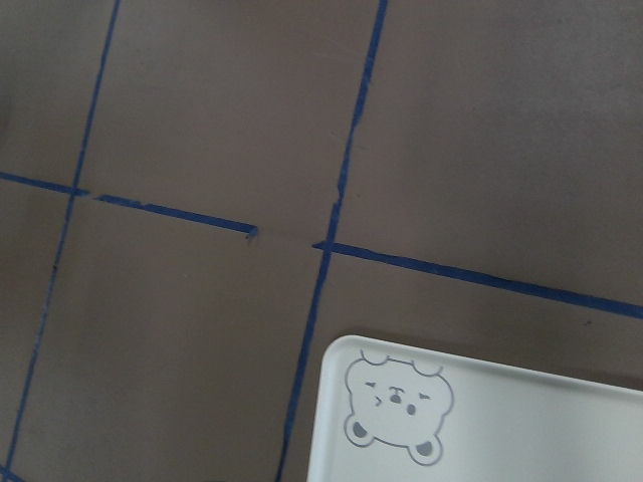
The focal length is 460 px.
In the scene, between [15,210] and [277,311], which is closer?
[277,311]

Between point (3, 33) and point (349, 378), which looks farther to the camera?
point (3, 33)

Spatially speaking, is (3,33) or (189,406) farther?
(3,33)

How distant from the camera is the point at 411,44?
475mm

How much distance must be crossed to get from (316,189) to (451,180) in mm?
140

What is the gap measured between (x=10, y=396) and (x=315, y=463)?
0.473 m

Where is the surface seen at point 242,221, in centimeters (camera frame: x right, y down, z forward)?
(-9.1, -2.1, 53.0)

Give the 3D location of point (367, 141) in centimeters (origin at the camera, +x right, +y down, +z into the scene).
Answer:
(4.6, -10.2, 48.1)

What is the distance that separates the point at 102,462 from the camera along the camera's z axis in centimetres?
57.0

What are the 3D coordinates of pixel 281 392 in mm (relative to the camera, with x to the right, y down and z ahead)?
(-43, 160, 485)

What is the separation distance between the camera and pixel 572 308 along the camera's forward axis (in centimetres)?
38.9

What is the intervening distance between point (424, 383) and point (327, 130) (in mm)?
276

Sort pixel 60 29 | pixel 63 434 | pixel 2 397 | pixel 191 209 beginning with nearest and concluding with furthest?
1. pixel 191 209
2. pixel 63 434
3. pixel 2 397
4. pixel 60 29

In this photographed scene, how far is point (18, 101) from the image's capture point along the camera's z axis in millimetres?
722

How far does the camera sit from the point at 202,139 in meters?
0.568

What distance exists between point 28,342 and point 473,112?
64.9 centimetres

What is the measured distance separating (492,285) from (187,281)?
34.1 centimetres

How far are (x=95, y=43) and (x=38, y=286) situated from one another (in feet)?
1.169

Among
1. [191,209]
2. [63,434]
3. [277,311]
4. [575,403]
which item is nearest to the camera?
[575,403]

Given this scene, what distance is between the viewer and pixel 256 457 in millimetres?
488

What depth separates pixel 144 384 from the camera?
55.9 cm

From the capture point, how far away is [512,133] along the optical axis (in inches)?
16.74

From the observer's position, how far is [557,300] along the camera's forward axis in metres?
0.394
